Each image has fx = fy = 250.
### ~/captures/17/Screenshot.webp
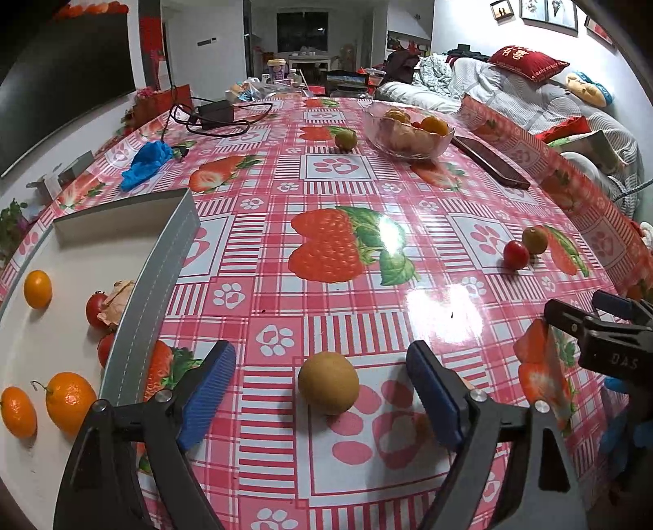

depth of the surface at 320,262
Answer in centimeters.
15.8
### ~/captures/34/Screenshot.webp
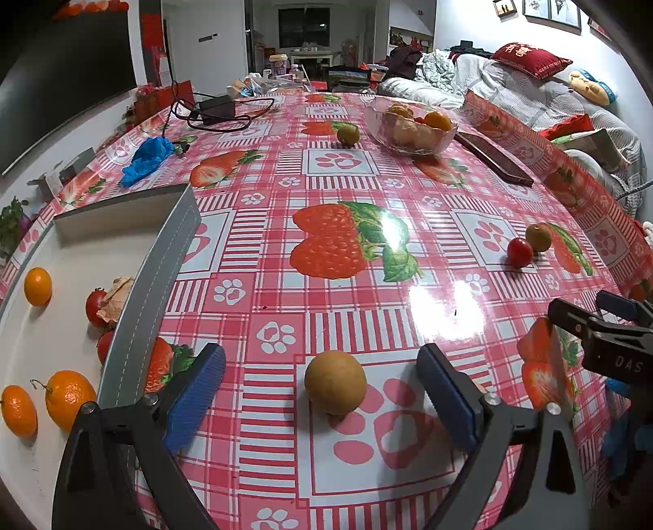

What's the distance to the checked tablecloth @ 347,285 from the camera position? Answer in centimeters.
14.2
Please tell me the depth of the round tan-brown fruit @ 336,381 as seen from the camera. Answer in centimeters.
8.5
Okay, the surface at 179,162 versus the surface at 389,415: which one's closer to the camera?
surface at 389,415
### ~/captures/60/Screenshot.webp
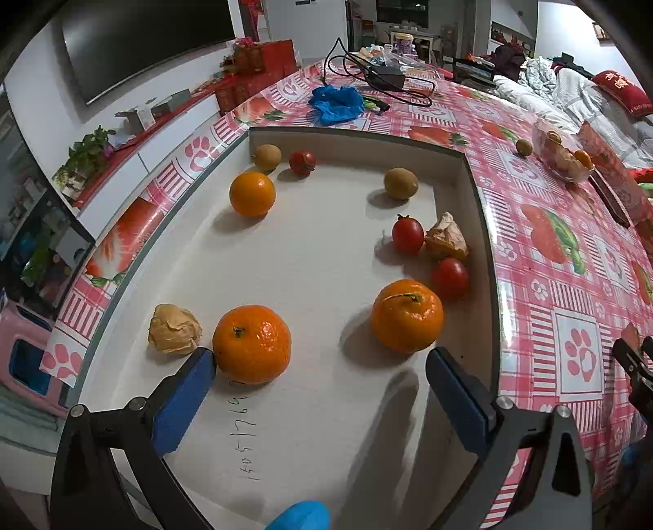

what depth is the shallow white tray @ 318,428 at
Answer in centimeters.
10.4
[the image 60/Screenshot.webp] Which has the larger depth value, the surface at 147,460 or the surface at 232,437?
surface at 232,437
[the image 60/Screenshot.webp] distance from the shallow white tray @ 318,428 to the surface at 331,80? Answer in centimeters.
59.4
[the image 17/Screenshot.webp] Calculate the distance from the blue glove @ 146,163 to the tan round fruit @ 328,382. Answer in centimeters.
36.4
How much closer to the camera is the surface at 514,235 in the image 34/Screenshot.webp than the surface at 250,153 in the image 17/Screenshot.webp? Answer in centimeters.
9.5
